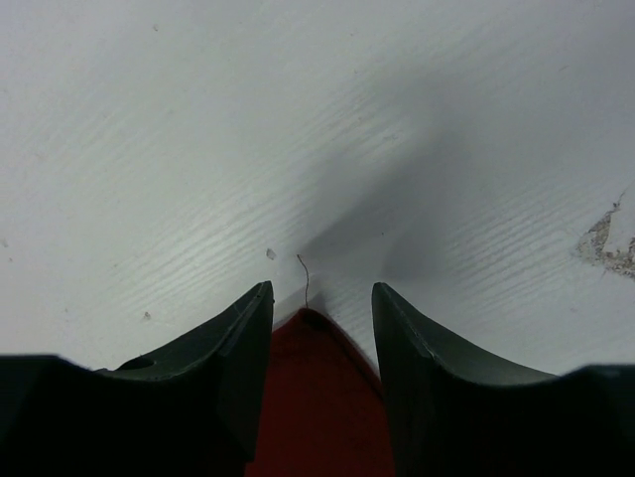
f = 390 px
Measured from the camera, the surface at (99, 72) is 15.8 cm away.
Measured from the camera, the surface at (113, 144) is 16.6 cm away.
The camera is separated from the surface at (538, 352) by 15.5 cm.
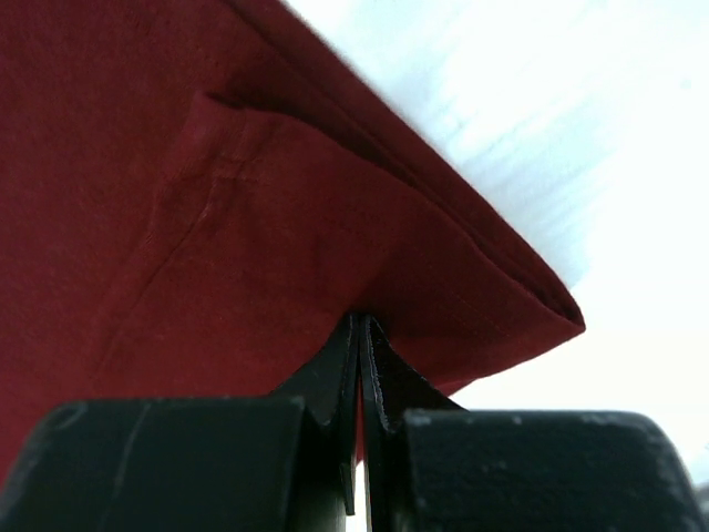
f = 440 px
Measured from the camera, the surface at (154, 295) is 14.3 cm away.
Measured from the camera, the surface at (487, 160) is 11.8 cm away.
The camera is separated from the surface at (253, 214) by 12.6 cm.
